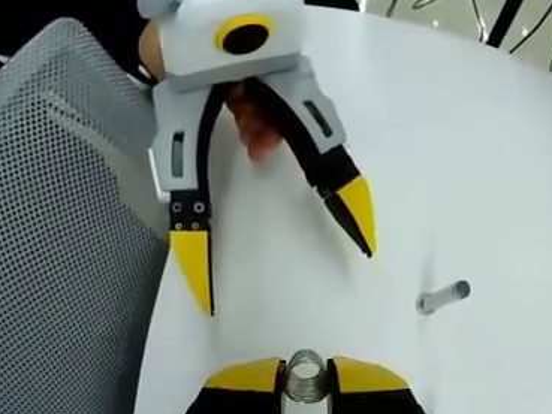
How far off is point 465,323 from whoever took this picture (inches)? Measured from the camera, point 465,323 is 8.0 inches away.
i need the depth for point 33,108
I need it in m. The depth of point 33,108 is 0.152 meters.
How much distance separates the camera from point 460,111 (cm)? The estimated depth of point 460,111 from the camera is 29.7 centimeters.
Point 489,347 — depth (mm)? From where the picture was taken, point 489,347 is about 191 millimeters away.
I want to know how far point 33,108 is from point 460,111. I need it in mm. Between point 33,108 and point 460,111, the distance is 388 millimeters.
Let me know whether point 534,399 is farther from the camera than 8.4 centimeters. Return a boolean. true
